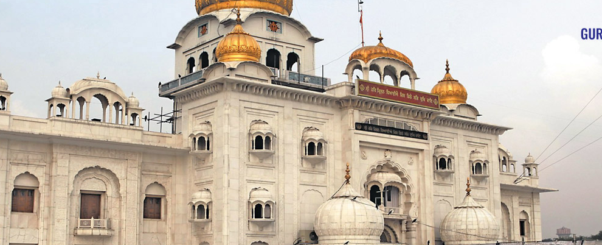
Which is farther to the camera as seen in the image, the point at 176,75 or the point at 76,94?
the point at 176,75

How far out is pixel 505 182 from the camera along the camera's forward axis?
4608 centimetres

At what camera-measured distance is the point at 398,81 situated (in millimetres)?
37973

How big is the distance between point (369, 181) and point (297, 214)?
3.83 metres

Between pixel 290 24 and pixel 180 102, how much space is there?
255 inches

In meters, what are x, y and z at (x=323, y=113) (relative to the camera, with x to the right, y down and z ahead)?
(0.90, -0.38, 34.48)

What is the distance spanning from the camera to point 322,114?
113 ft

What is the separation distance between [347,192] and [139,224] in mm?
7781

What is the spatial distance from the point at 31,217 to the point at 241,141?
7901 mm

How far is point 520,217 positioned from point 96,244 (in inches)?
1022

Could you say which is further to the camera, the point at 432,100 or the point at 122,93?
the point at 432,100

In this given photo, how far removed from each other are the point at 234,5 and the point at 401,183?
10526 millimetres

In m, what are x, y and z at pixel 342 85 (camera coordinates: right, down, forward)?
(1.67, -1.51, 34.80)

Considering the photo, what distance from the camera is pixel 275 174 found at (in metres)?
32.6

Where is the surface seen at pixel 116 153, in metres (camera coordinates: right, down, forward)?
(-6.75, 1.15, 30.93)

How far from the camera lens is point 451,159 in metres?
38.3

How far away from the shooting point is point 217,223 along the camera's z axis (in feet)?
101

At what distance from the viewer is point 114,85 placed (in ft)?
103

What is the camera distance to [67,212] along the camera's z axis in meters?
29.5

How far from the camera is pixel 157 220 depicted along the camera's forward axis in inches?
1273

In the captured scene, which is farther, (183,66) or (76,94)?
(183,66)
